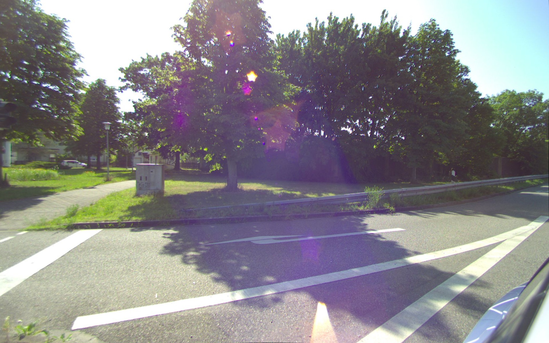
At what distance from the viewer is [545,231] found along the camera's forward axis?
6.69m

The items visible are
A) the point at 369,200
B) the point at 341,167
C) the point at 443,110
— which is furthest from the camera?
the point at 341,167

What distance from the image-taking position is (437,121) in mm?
18643

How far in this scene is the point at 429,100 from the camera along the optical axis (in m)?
20.2

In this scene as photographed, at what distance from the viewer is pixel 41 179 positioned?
19260mm

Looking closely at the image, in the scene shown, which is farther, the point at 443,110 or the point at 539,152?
the point at 539,152

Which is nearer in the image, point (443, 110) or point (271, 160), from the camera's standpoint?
point (443, 110)

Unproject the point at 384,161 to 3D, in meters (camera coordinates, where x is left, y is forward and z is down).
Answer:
(-10.29, 25.68, -0.56)

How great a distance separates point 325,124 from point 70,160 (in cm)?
4921

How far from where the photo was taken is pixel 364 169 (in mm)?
24687

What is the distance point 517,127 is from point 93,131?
50.4 metres

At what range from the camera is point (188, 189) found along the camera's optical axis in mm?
14178

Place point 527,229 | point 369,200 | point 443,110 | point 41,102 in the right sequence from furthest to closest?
point 443,110, point 41,102, point 369,200, point 527,229

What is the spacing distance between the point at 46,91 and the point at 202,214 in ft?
39.2

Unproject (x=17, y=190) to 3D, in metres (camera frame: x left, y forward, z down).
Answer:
(10.85, 12.17, 0.93)

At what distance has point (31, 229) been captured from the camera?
6819 mm

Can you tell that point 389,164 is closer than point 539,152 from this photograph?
Yes

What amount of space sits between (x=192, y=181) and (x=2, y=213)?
10.7 meters

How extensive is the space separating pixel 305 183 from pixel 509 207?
10371 mm

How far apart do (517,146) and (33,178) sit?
4656 centimetres

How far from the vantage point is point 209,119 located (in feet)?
34.5

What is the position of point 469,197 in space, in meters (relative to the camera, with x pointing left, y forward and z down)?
(-9.22, 13.20, 1.30)

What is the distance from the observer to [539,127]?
3827 cm
